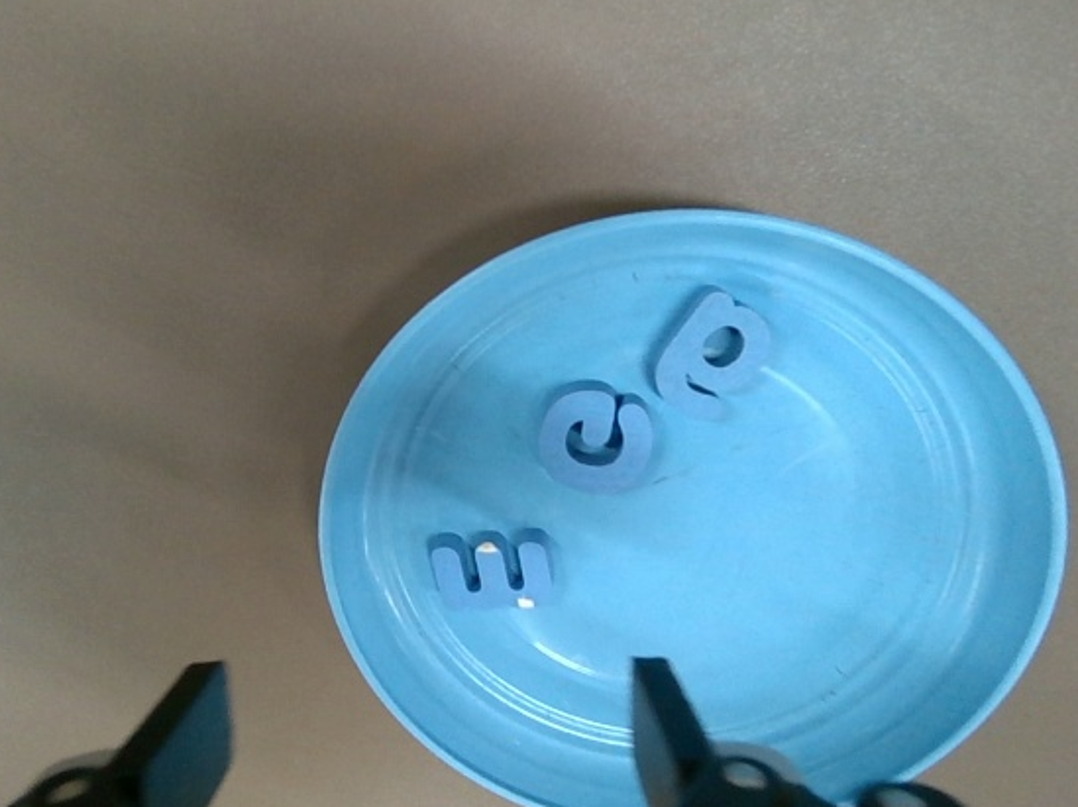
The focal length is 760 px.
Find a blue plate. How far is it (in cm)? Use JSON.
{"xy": [835, 550], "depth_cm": 22.1}
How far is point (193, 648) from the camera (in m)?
0.273
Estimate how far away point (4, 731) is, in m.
0.303
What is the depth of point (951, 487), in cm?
20.4
